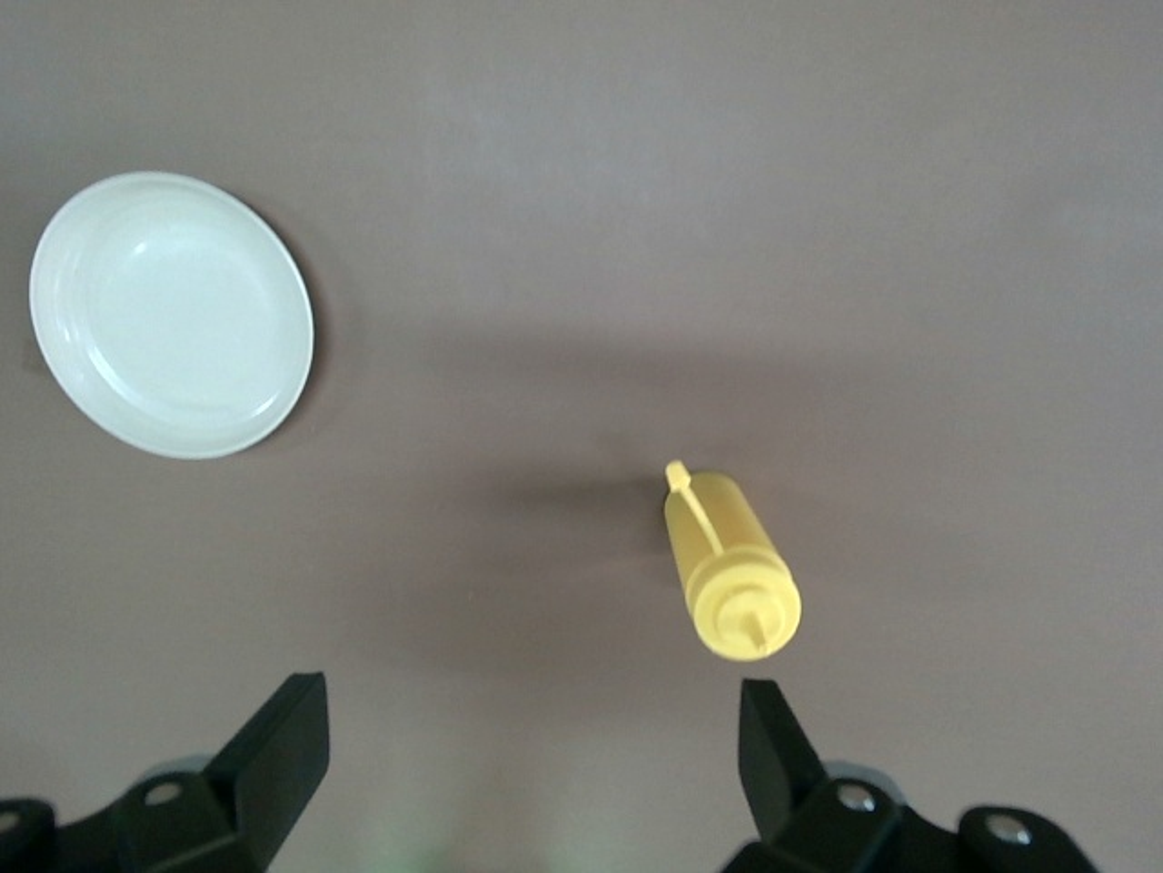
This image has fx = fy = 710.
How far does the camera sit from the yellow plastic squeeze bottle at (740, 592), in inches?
Close to 15.4 in.

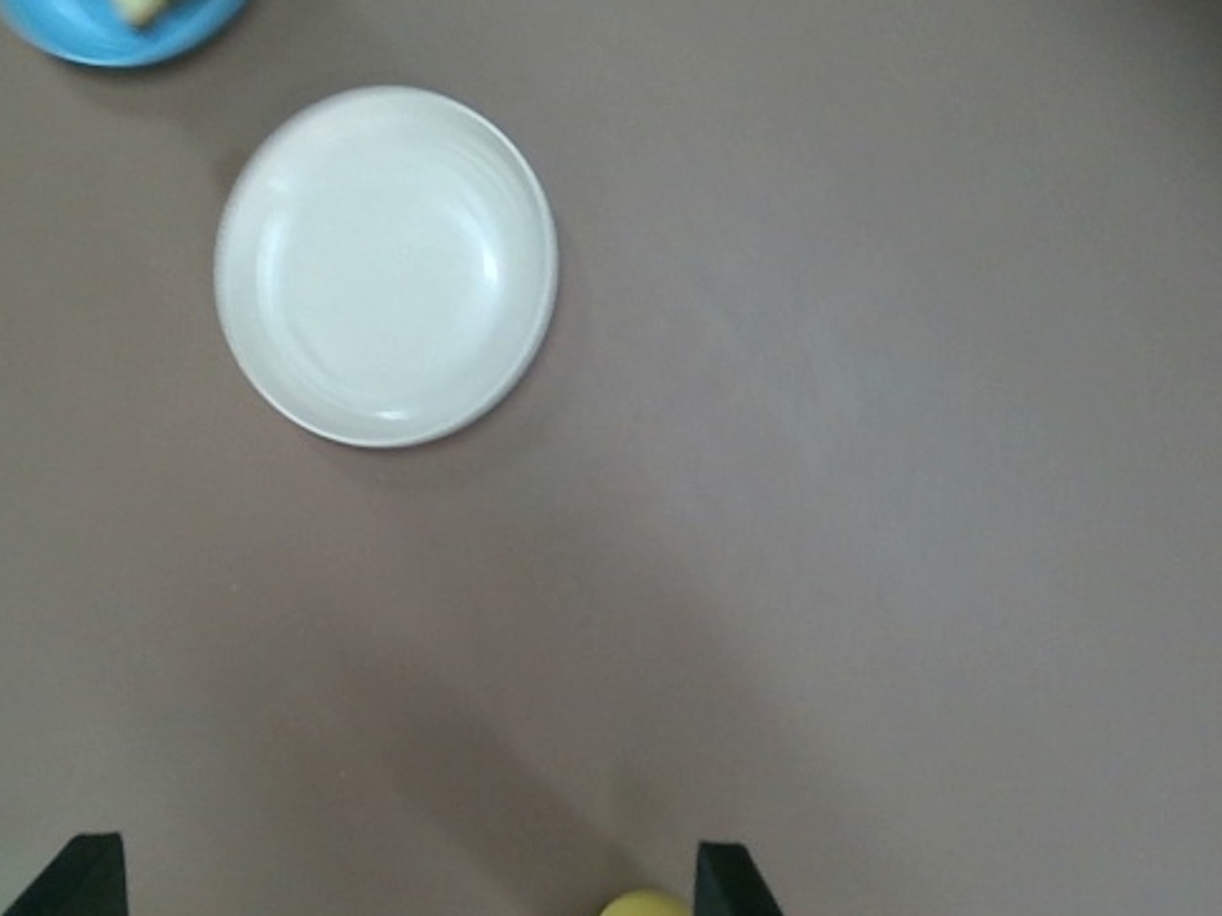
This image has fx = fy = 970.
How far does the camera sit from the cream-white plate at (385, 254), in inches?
Close to 22.2 in.

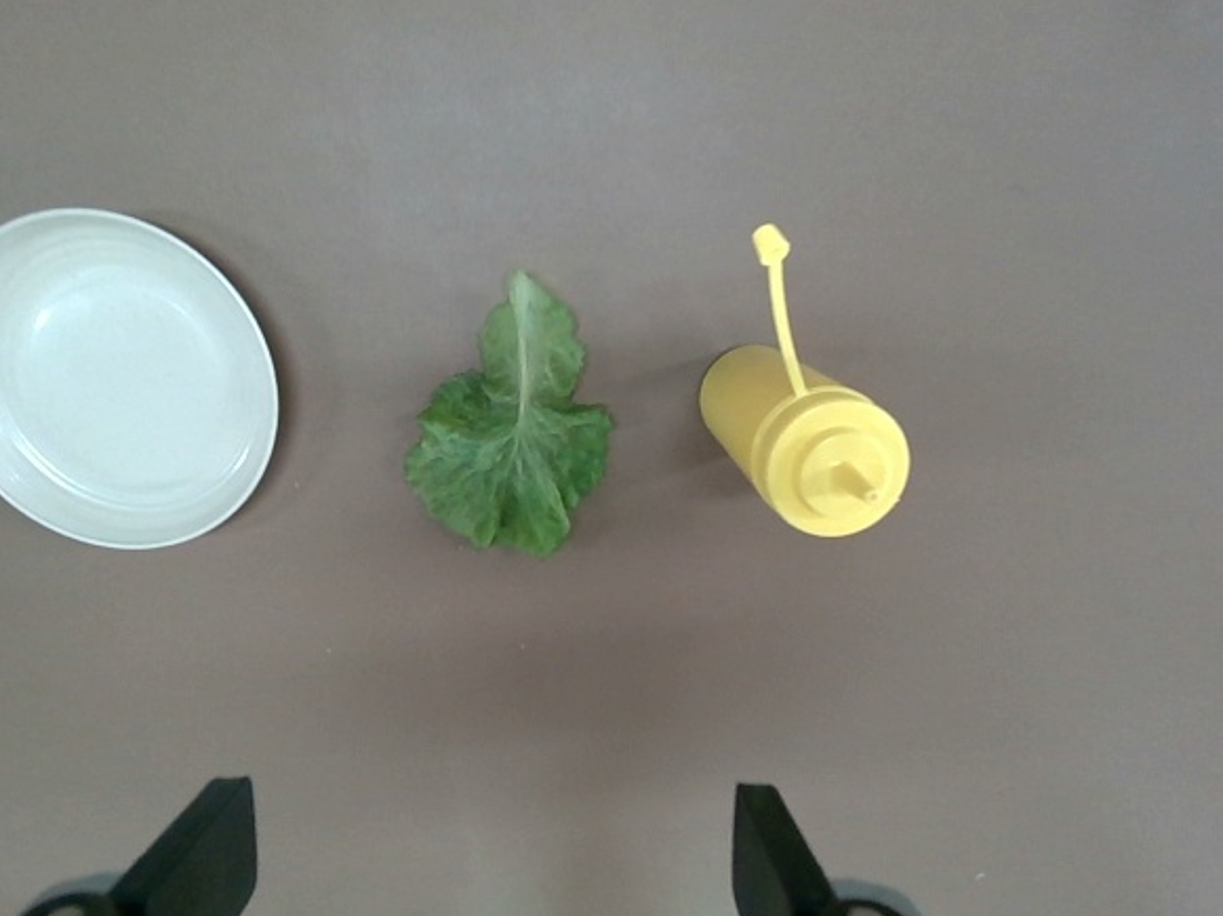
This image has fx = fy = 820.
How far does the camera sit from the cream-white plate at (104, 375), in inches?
Close to 19.2 in.

